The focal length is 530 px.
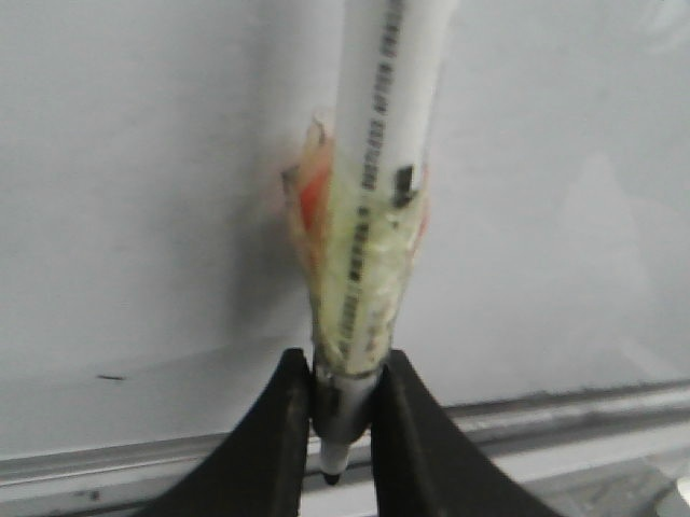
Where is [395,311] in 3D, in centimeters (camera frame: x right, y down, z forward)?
(0.9, 1.4, 9.7)

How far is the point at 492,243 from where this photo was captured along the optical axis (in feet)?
0.456

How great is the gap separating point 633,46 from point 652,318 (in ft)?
0.386

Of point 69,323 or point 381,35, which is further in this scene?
point 69,323

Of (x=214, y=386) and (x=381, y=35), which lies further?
(x=214, y=386)

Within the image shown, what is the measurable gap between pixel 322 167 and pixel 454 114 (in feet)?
0.115

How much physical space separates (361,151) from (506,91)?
50 millimetres

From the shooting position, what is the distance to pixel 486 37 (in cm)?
10.2

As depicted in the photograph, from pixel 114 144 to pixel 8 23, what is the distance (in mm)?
22

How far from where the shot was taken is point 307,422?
0.094 meters

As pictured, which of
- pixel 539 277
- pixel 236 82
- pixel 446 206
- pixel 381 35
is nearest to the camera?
pixel 381 35

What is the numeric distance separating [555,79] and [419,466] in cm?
8.4

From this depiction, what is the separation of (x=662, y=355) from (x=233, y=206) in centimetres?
19.7

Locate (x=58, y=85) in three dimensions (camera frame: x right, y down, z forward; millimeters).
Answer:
(-44, -23, 81)

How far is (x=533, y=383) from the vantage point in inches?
7.62

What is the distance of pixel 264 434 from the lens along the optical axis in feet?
0.259

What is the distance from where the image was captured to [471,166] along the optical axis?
12.1 cm

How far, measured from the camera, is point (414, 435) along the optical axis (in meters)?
0.079

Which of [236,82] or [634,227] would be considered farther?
[634,227]

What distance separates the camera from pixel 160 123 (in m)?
0.090

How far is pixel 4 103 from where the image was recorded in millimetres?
81

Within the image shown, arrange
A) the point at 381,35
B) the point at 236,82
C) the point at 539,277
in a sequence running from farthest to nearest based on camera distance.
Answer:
1. the point at 539,277
2. the point at 236,82
3. the point at 381,35

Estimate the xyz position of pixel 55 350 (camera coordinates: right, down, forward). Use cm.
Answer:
(-6.0, 2.3, 11.1)
